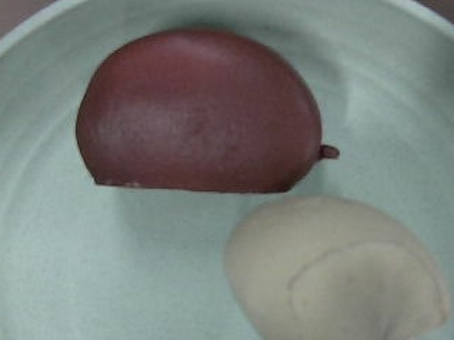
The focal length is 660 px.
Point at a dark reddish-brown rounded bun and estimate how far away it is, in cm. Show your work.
Pixel: (186, 109)
Edges: (81, 103), (318, 115)
Size in the image = √((318 − 81)² + (115 − 103)²) = 237 px
Actual size ≈ 6.0 cm
Distance = focal length × actual size / size in the image = 660 × 6.0 / 237 = 16.7 cm
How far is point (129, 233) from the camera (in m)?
0.20
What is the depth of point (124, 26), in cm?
18.4
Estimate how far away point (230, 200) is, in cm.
20.1
